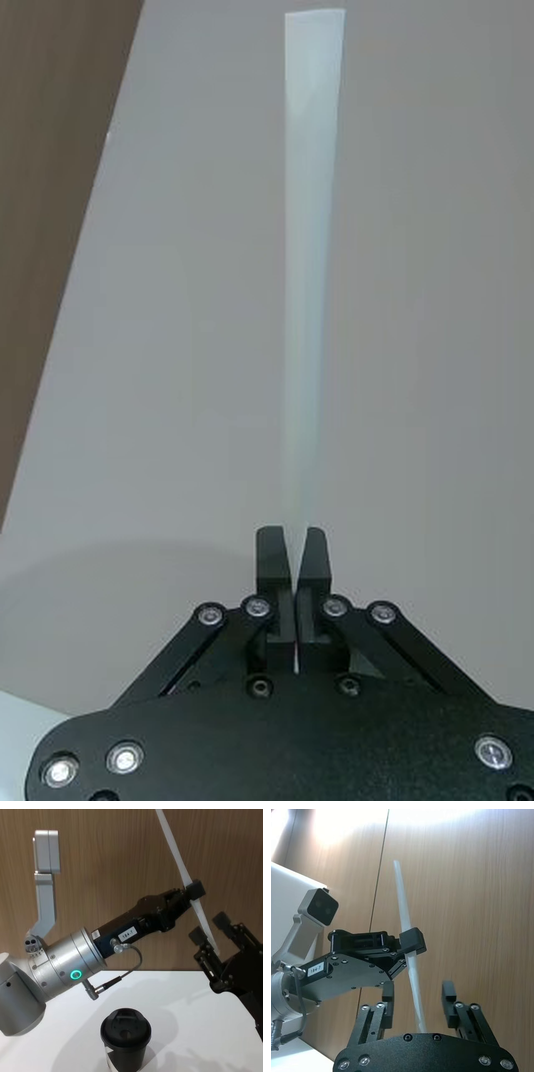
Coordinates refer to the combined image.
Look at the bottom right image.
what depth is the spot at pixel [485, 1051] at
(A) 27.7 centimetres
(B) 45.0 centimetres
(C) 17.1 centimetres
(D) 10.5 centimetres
D

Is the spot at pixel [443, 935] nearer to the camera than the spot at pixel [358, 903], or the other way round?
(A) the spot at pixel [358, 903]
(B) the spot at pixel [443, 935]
B

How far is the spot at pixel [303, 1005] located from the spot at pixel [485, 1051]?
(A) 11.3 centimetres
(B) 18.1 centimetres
B

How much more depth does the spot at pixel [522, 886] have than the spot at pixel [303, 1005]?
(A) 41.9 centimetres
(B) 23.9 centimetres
B

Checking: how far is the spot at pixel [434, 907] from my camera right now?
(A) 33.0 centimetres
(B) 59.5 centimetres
B

